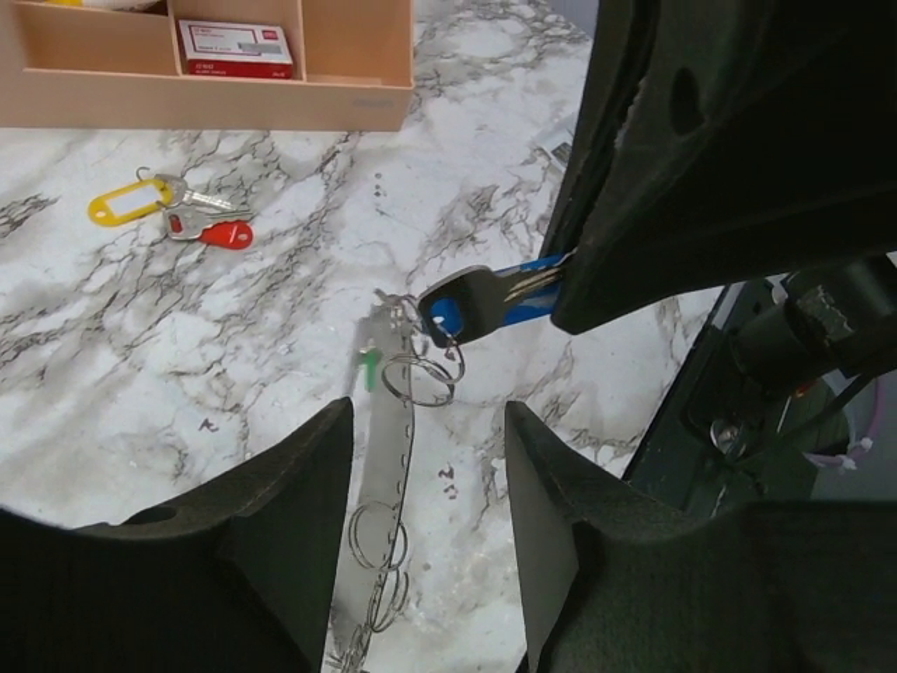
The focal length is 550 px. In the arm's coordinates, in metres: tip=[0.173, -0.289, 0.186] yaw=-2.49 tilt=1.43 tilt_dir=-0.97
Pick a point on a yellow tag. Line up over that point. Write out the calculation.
Yellow tag: at (138, 199)
Going straight down, the gripper lands at: (428, 412)
Error right in the picture ≈ -0.144 m
Error up in the picture ≈ 0.190 m
Picture right, in the arm's axes = (cos(yaw), sin(yaw)) = (cos(-2.49), sin(-2.49)) = (-0.795, -0.606)
Picture up, in the arm's axes = (-sin(yaw), cos(yaw)) = (0.606, -0.795)
Move = error right × picture right + error up × picture up = -0.144 × (-0.795, -0.606) + 0.190 × (0.606, -0.795) = (0.230, -0.064) m
Goal = tip + move = (0.173, -0.289) + (0.230, -0.064) = (0.403, -0.353) m
Distance to move = √(0.230² + (-0.064)²) = 0.239 m
Already lined up (within 0.02 m)? 0.239 ≥ 0.02, so no
